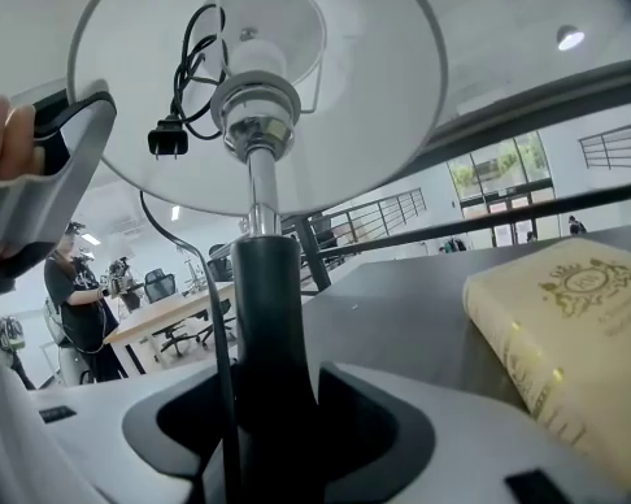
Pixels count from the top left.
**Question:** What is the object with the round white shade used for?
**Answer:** It is used to light up a room or desk.

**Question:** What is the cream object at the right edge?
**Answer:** A thick book with gold decoration

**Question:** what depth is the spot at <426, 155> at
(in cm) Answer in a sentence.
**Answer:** The spot at <426, 155> sits about 40.4 cm away.

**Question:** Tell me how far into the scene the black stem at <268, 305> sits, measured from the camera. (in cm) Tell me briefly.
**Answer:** Around 8.8 cm.

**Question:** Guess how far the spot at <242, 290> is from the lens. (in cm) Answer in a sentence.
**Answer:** The camera is 8.9 cm from the spot at <242, 290>.

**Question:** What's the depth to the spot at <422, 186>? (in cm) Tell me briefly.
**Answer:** Maybe 587.6 cm.

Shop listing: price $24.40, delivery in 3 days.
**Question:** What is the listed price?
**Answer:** $24.40

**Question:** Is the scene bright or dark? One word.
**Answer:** Bright

